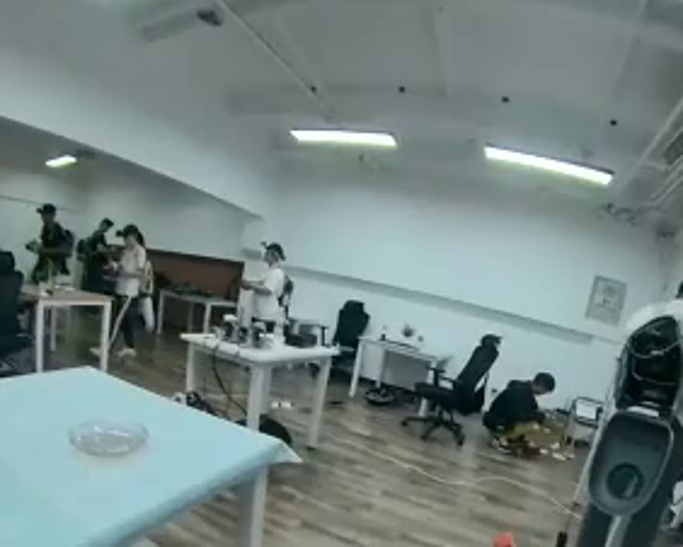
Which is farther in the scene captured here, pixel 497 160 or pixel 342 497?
pixel 497 160

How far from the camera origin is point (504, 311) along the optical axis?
4.303 meters

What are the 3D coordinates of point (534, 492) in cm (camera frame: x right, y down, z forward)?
(144.0, 159.3, 214.4)

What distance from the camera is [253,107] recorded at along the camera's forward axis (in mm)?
4786

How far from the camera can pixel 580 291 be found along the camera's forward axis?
398.9 cm

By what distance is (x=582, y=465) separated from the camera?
287.5 centimetres

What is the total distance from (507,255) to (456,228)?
741 mm

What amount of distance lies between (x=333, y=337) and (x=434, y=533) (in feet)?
12.202

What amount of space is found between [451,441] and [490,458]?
0.421 meters

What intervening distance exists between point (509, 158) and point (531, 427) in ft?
8.787

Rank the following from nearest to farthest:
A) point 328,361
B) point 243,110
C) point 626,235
point 328,361 → point 626,235 → point 243,110

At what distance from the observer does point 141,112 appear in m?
3.742

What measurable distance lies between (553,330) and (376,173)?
10.438ft

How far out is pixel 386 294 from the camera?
497.7 cm

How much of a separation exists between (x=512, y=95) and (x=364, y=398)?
3.546m

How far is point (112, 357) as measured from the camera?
3.854 meters

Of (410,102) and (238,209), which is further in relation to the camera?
(238,209)

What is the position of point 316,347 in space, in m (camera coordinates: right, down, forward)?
(-0.177, 0.482, 2.448)

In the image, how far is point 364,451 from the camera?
100.53 inches

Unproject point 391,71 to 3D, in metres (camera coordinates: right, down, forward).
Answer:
(0.415, -2.010, 3.646)

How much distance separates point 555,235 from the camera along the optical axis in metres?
4.235

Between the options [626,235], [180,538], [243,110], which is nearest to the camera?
[180,538]

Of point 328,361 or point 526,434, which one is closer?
point 328,361
